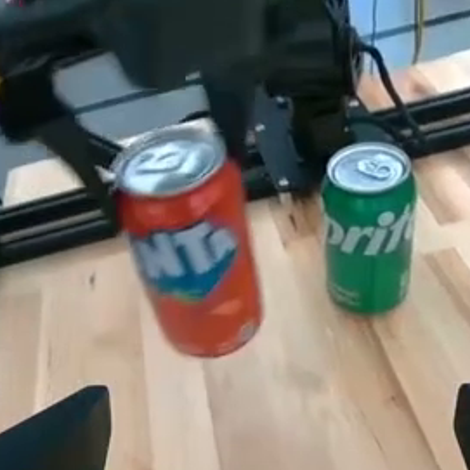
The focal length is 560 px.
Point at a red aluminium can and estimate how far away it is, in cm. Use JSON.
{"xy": [177, 177], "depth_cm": 26.1}
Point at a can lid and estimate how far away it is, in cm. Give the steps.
Location: (370, 165)
Edge pixels: (328, 168), (410, 168)
Span in pixels = 410 - 328 = 82 px
Actual span ≈ 5.4 cm
Depth = focal length * actual span / span in pixels = 560 * 5.4 / 82 = 36.9 cm
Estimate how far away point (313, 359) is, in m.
0.431
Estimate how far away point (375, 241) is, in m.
0.383
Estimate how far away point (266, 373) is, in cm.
43.0
